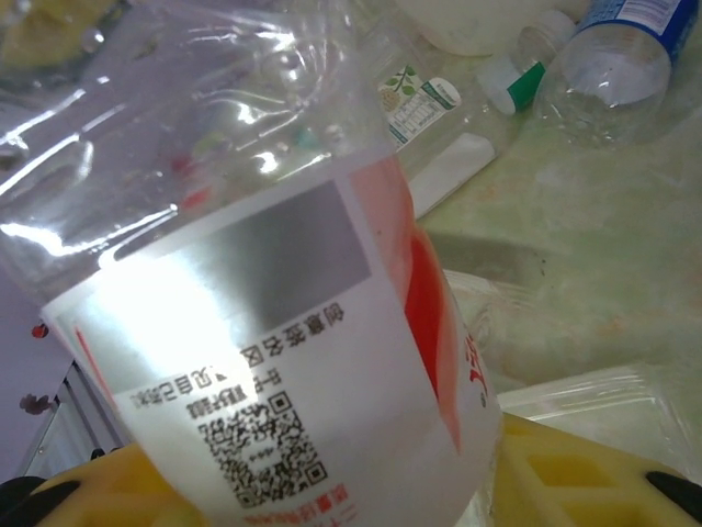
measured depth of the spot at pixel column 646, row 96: 0.235 m.
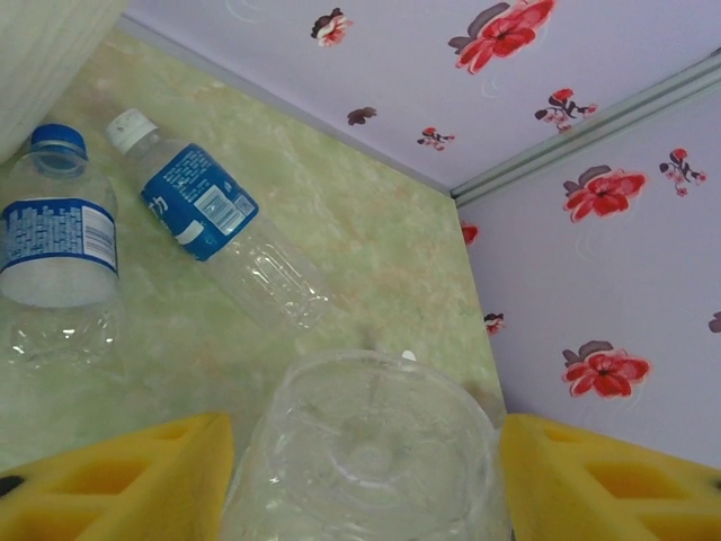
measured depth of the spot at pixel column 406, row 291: 0.575 m.
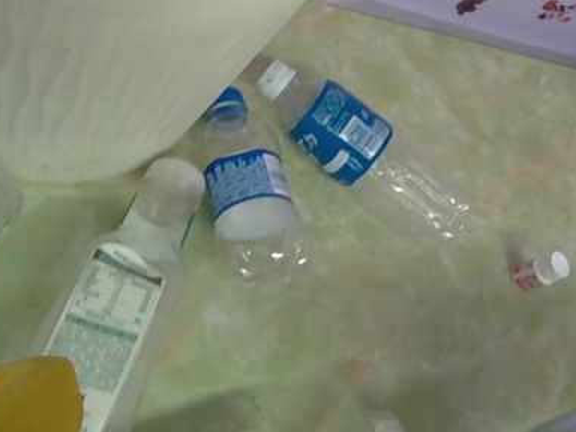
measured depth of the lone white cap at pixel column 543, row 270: 0.538 m.
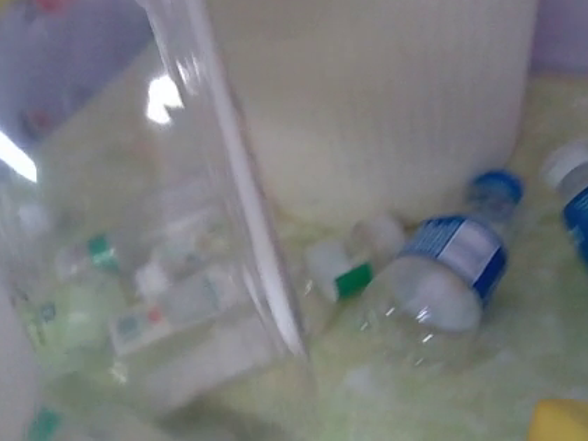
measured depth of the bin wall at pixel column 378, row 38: 0.279 m.
